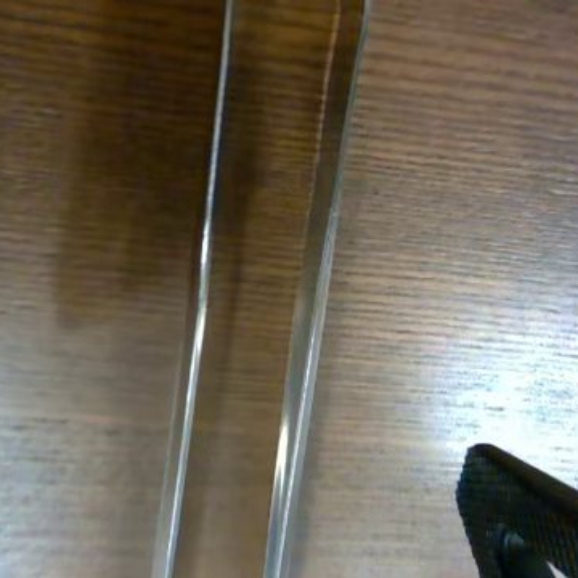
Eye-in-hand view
The end effector points straight at the long shiny metal handle at pixel 341,74 after shifting 2.4 centimeters right and 6.6 centimeters up.
The approach depth from the fingertips to the long shiny metal handle at pixel 341,74 is about 3.5 centimeters.
